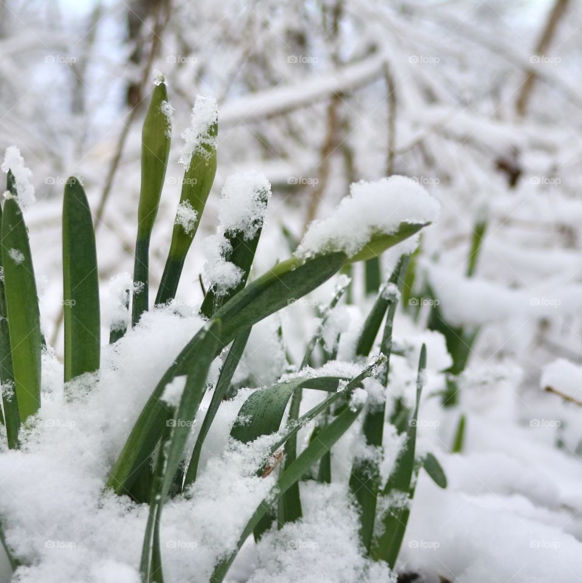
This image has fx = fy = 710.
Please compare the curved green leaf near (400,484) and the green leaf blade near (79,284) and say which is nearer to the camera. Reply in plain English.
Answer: For the curved green leaf near (400,484) versus the green leaf blade near (79,284), closer to the camera is the green leaf blade.
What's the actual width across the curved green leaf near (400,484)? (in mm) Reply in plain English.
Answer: The curved green leaf near (400,484) has a width of 12 millimeters.
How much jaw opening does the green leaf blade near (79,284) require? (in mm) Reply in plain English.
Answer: A grasp on the green leaf blade near (79,284) requires a jaw opening of about 13 millimeters.
